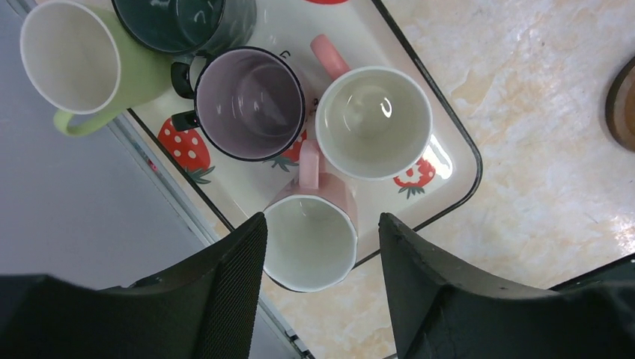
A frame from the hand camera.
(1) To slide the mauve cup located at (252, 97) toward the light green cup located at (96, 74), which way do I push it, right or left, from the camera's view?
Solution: Left.
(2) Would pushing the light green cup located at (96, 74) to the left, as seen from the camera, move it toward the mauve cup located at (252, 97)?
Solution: No.
